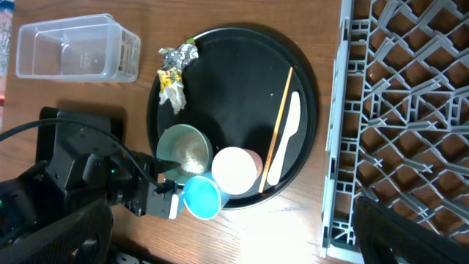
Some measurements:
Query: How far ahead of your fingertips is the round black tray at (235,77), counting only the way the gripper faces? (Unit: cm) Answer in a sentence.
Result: Counting only the direction the gripper points, the round black tray at (235,77) is ahead of the jaw tips by 40.8 centimetres.
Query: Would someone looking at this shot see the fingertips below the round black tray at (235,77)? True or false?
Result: True.
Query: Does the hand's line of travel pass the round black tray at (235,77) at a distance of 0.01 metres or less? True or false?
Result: false
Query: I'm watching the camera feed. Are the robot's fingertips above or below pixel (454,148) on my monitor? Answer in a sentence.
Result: The robot's fingertips appear below pixel (454,148) in the picture.
